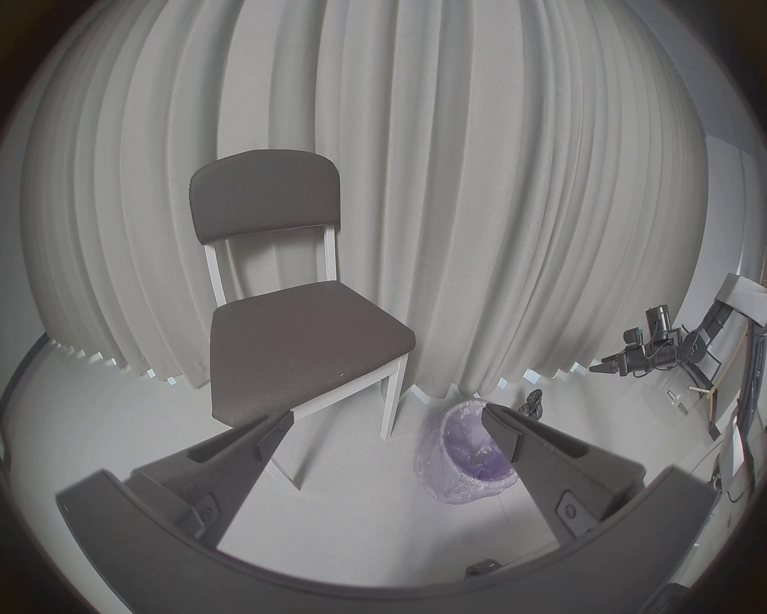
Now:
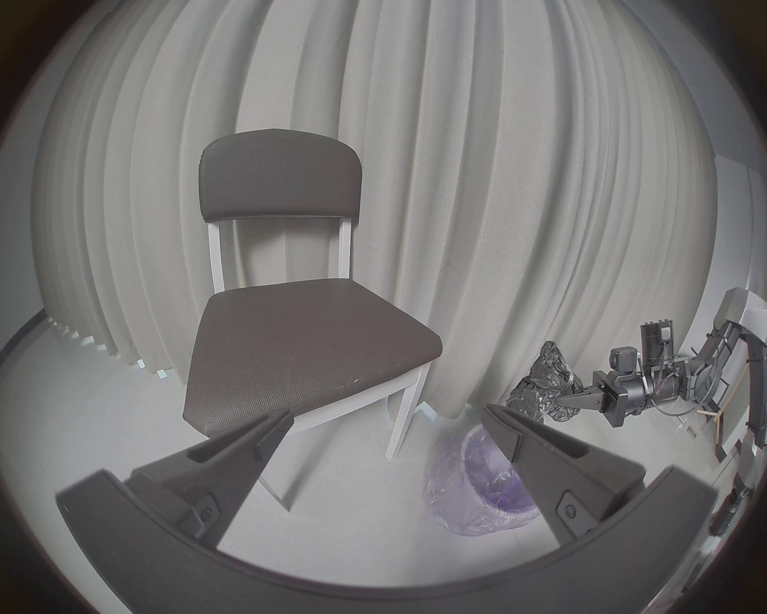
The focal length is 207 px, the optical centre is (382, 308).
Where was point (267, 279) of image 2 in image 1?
[262, 287]
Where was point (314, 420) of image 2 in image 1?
[312, 408]
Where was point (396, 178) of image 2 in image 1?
[371, 188]
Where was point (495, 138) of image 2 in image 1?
[464, 141]
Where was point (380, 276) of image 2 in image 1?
[363, 276]
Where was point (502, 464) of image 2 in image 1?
[484, 439]
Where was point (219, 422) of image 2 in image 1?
[242, 416]
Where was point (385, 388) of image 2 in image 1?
[369, 378]
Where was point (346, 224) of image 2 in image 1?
[330, 231]
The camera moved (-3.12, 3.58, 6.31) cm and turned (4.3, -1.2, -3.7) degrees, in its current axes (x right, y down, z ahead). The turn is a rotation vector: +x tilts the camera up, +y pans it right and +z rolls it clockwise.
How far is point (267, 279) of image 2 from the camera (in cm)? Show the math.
Same point in image 1: (262, 287)
Lens distortion: too large to triangulate
Depth by eye ~ 54.2 cm
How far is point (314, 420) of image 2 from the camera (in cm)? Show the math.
Same point in image 1: (312, 408)
Lens distortion: too large to triangulate
Depth by eye ~ 25.6 cm
